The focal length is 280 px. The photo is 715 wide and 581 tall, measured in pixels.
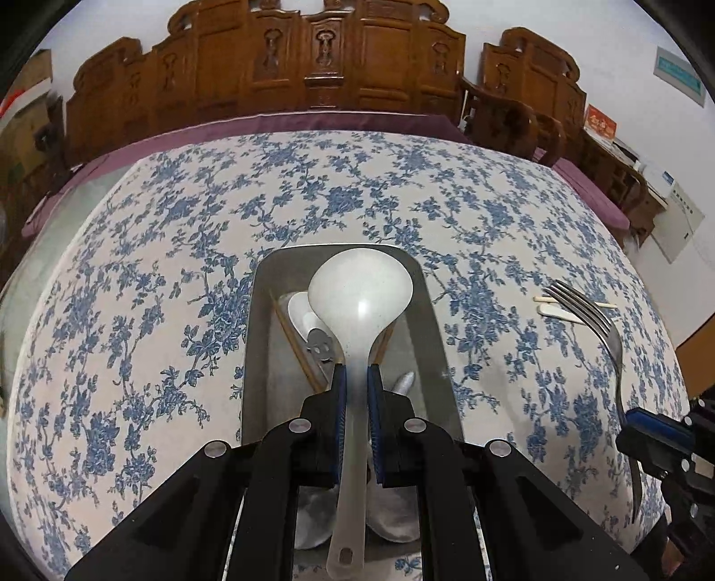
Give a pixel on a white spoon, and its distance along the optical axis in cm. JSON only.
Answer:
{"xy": [300, 309], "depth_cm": 20.8}

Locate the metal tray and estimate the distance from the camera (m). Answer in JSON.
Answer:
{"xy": [258, 339], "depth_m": 0.182}

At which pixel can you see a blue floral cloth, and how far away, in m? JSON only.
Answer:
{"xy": [147, 276], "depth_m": 0.242}

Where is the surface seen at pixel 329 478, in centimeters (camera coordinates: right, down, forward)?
(-0.7, 4.6, 6.2)

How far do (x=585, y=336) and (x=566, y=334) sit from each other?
37mm

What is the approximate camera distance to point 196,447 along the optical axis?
0.158 m

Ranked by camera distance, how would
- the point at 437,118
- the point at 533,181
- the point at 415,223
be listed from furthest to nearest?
1. the point at 437,118
2. the point at 533,181
3. the point at 415,223

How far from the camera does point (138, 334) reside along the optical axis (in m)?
0.203

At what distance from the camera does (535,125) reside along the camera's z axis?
51.8cm

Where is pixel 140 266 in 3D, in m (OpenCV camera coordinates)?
(-0.257, -0.045, 0.249)

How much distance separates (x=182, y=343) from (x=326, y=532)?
190 millimetres

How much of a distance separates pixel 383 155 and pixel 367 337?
409 millimetres

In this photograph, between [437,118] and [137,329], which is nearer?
[137,329]

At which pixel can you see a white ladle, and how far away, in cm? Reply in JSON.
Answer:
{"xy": [360, 298], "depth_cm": 12.4}

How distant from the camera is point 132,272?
0.244 m

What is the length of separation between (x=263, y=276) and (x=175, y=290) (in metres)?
0.120

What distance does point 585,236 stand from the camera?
37.2 cm

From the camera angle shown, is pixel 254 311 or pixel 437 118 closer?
pixel 254 311

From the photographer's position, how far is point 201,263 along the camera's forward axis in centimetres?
25.7

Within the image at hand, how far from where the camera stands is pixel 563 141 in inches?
21.23

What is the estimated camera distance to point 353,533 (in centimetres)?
9.2
